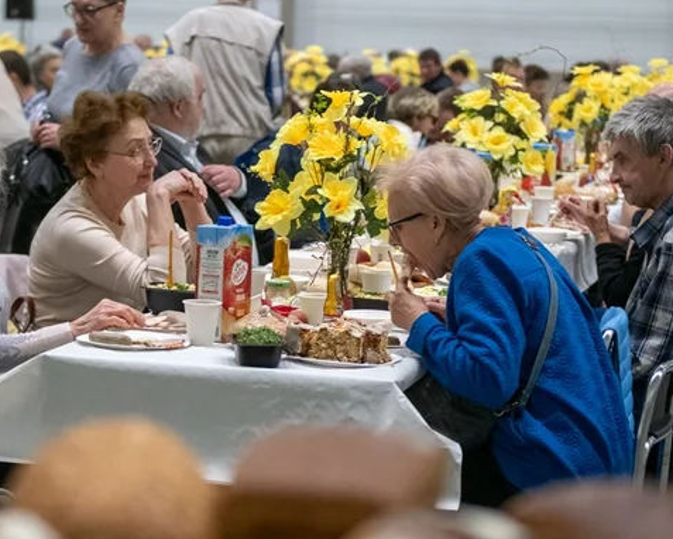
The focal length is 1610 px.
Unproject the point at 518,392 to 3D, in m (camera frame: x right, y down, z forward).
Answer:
(0.35, 0.24, 3.13)

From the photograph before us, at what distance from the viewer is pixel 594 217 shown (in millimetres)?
5344

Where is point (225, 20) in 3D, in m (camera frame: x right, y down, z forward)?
(-0.51, -1.13, 7.33)

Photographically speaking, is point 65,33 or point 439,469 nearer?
point 439,469

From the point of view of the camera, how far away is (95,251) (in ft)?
13.1

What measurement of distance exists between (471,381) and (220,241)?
2.26ft

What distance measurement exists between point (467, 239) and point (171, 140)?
2.09 meters

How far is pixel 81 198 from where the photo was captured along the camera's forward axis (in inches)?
164

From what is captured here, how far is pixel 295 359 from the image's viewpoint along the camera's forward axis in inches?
124

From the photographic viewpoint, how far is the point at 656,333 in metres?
4.08

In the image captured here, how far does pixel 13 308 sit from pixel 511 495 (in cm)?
139

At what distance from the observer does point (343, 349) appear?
10.3 feet

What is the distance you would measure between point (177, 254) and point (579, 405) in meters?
1.33

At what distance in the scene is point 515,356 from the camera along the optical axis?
3037mm

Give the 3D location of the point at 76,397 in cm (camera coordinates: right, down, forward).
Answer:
(-50, 25, 310)

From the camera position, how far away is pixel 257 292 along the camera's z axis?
3.91 m

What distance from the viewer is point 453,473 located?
2.91 meters

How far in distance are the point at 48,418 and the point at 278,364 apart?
0.46m

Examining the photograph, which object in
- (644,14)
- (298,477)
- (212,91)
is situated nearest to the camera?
(298,477)

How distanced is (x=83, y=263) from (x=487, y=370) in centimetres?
136

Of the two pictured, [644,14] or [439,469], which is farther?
[644,14]

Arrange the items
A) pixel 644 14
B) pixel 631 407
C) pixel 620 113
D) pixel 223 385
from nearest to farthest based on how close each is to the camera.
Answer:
pixel 223 385 → pixel 631 407 → pixel 620 113 → pixel 644 14

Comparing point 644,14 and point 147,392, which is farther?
point 644,14
